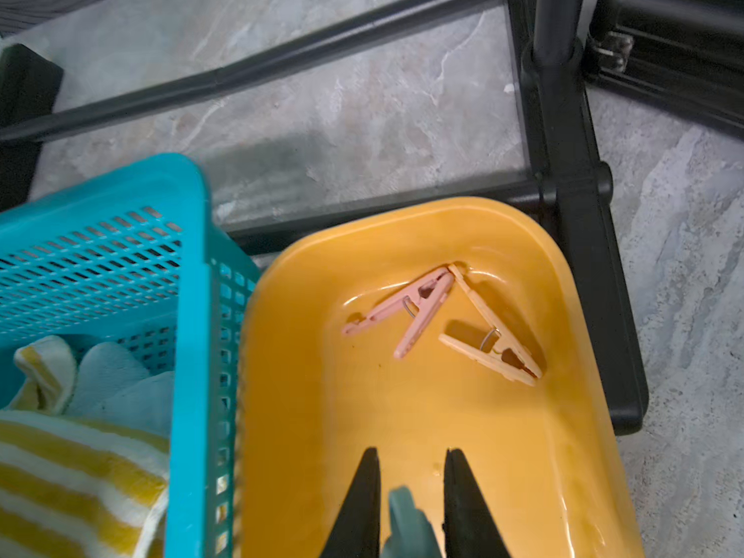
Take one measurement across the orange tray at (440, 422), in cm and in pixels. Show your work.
Physical span ≈ 16.6 cm
Edges: (240, 388), (602, 388)
Span in pixels = 602 − 240 = 362 px
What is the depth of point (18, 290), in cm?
24.3
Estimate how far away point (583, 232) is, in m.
0.177
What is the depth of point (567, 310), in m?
0.146
